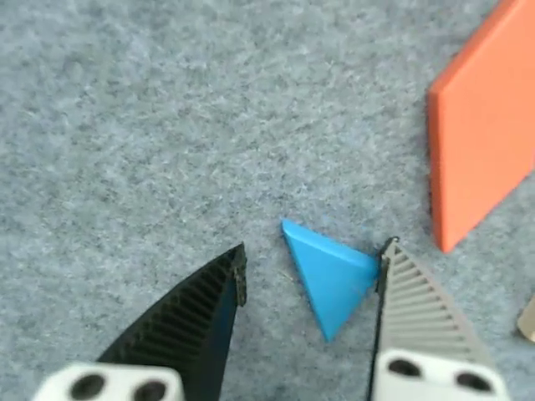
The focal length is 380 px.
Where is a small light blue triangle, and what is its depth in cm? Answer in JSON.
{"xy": [330, 271], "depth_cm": 11.9}
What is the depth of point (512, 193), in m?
0.12
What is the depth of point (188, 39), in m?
0.10
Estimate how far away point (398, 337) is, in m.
0.08
